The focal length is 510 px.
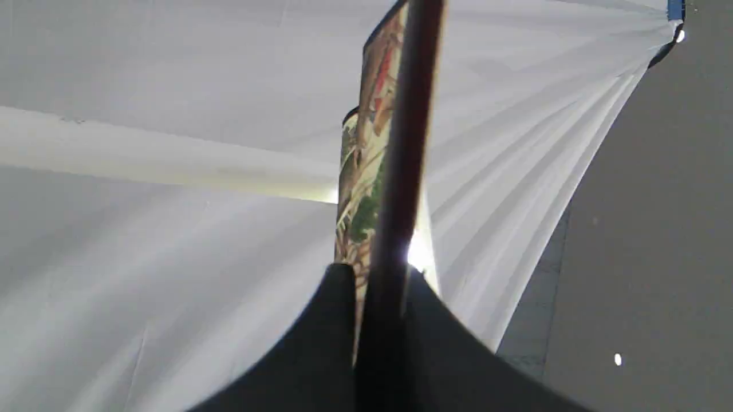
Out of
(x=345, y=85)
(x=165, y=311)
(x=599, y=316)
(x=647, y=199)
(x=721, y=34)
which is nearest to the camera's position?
(x=345, y=85)

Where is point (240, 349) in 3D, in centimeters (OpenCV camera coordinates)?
(-29.3, 42.7, 127.0)

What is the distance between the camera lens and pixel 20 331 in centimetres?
117.0

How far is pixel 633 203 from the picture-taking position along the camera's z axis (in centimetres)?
326.3

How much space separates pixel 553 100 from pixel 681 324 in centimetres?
255.4

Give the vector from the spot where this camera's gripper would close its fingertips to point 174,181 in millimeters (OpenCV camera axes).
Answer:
(-108, -27, 173)

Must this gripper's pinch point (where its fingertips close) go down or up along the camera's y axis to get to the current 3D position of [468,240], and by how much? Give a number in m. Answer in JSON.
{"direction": "down", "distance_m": 0.129}

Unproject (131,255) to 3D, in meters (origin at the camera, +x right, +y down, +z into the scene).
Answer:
(-0.521, 0.181, 1.183)

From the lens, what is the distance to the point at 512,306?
132.9 cm

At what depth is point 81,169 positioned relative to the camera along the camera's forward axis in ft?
0.956

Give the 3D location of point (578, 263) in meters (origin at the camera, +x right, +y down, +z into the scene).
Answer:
(1.575, 0.632, 3.748)

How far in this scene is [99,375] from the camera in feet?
4.015

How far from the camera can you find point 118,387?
4.054 feet

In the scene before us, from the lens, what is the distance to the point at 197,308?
4.058 feet

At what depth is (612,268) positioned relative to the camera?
3.478 meters

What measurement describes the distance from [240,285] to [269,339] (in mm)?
157

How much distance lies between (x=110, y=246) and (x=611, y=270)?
3.270m

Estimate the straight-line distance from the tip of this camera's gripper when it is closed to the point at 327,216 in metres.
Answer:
1.123

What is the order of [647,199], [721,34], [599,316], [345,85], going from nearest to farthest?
[345,85] → [721,34] → [647,199] → [599,316]

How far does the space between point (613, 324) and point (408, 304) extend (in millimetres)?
3964

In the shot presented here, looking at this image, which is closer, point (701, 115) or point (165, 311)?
point (165, 311)

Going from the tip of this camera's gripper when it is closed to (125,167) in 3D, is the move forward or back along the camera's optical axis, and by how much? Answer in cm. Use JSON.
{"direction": "forward", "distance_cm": 16.9}

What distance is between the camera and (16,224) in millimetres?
1113

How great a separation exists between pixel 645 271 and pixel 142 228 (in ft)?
10.210

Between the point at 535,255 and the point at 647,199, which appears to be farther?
the point at 647,199

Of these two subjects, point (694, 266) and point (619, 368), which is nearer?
point (694, 266)

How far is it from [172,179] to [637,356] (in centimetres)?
380.9
